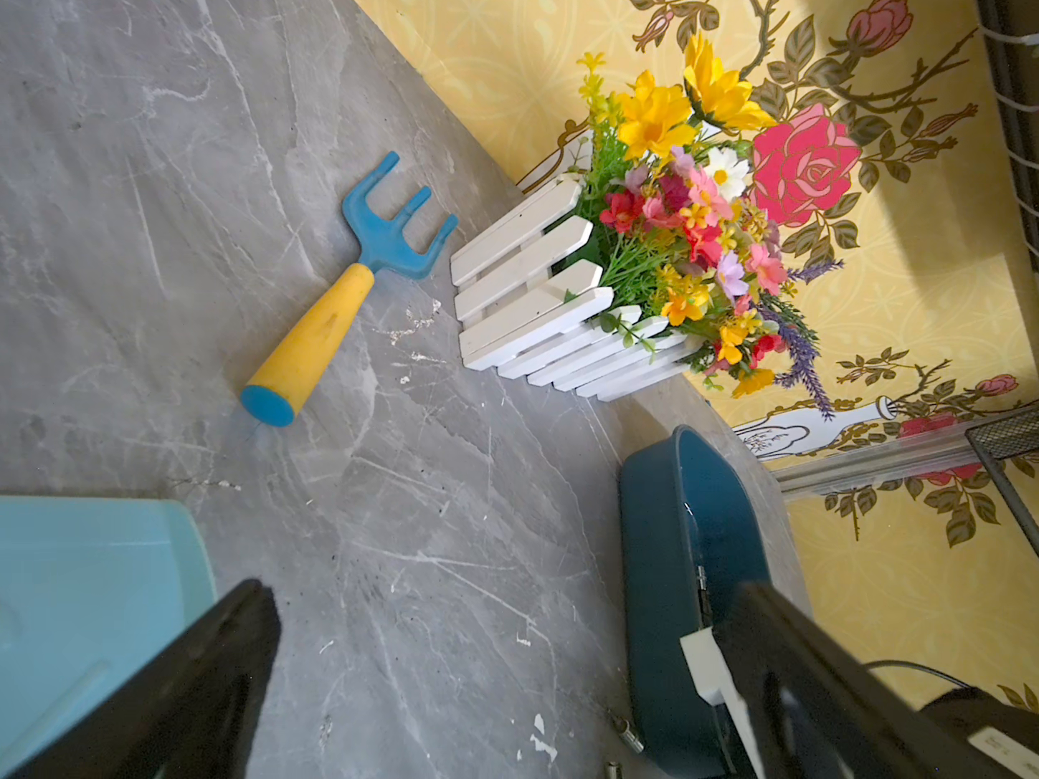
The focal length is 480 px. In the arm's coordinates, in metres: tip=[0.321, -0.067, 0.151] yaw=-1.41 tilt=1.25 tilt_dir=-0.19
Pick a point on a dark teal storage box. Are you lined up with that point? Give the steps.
Dark teal storage box: pixel (686, 741)
Going straight down, the gripper lands at: (212, 654)
Offset right in the image: about 0.278 m
Offset up in the image: about -0.032 m
Image right, in the arm's axes = (cos(yaw), sin(yaw)) = (cos(-1.41), sin(-1.41)) = (0.160, -0.987)
Image up, in the arm's axes = (-sin(yaw), cos(yaw)) = (0.987, 0.160)
Move = offset right * image right + offset up * image up = 0.278 * (0.160, -0.987) + (-0.032) * (0.987, 0.160) = (0.013, -0.280) m
New position = tip + move = (0.321, -0.067) + (0.013, -0.280) = (0.334, -0.347) m
Distance to move = sqrt(0.013^2 + (-0.280)^2) = 0.280 m
Lined up (within 0.02 m)? 0.280 >= 0.02, so no
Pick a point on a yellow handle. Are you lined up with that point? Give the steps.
Yellow handle: pixel (274, 395)
Going straight down, the gripper lands at: (212, 654)
Offset right in the image: about -0.012 m (as if seen from straight overhead; perspective puts the point's pixel right of the landing spot)
Offset up in the image: about 0.088 m
Image right, in the arm's axes = (cos(yaw), sin(yaw)) = (cos(-1.41), sin(-1.41)) = (0.160, -0.987)
Image up, in the arm's axes = (-sin(yaw), cos(yaw)) = (0.987, 0.160)
Move = offset right * image right + offset up * image up = -0.012 * (0.160, -0.987) + 0.088 * (0.987, 0.160) = (0.085, 0.026) m
New position = tip + move = (0.321, -0.067) + (0.085, 0.026) = (0.406, -0.041) m
Distance to move = sqrt(0.085^2 + 0.026^2) = 0.089 m
Lined up (within 0.02 m)? 0.089 >= 0.02, so no
